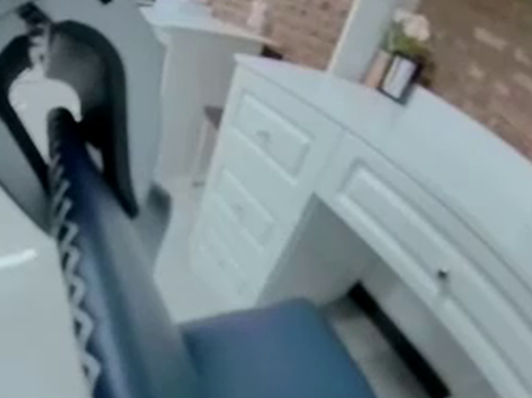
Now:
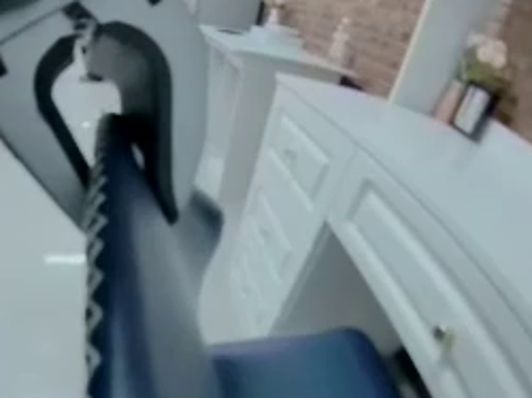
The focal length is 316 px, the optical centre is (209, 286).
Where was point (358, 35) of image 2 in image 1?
[275, 4]
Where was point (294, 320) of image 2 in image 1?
[280, 286]
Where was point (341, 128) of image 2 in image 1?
[323, 112]
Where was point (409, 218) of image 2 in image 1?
[401, 189]
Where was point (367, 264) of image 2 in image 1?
[364, 228]
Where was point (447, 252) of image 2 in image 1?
[437, 214]
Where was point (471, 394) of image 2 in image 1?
[468, 312]
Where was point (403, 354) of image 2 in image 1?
[356, 292]
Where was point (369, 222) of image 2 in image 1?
[363, 193]
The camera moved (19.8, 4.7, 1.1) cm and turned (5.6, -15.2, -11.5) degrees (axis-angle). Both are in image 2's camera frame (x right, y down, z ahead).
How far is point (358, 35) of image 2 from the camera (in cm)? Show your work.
Same point in image 1: (275, 4)
Lens distortion: too large to triangulate
Estimated depth ≈ 119.2 cm
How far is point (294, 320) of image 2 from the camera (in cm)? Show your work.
Same point in image 1: (280, 286)
Lens distortion: small
With the camera's turn undone = (280, 286) rotated by (-5.6, 15.2, 11.5) degrees = (371, 343)
Shift in x = 371 - 294 = 77 px
Pixels from centre = 371 - 209 = 162 px
Depth = (focal length × move right - pixels from centre × move ahead) / shift = (316 × 19.8 - 162 × 1.1) / 77 = (6256.8 - 178.2) / 77 = 6078.6 / 77 = 78.9 cm
